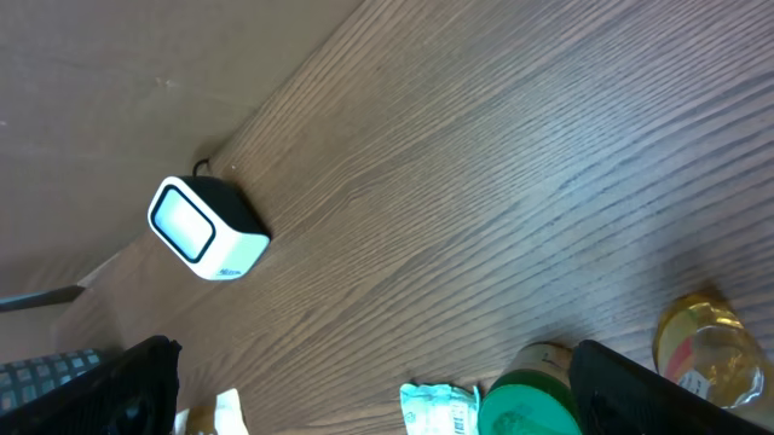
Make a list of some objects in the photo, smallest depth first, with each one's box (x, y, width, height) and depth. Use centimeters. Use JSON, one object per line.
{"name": "clear bottle with gold cap", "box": [653, 295, 121, 134], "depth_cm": 21.0}
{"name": "green lid jar", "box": [478, 343, 104, 92], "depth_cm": 24.0}

